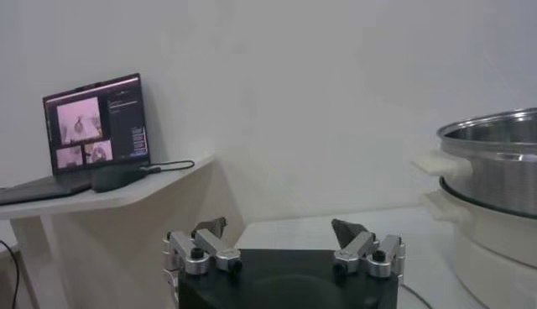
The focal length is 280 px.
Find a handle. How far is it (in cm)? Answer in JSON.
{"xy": [440, 164], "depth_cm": 32.9}
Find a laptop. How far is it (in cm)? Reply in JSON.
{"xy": [94, 114], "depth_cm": 79.2}
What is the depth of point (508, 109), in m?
0.586
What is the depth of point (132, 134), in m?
0.765
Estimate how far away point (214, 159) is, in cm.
76.6
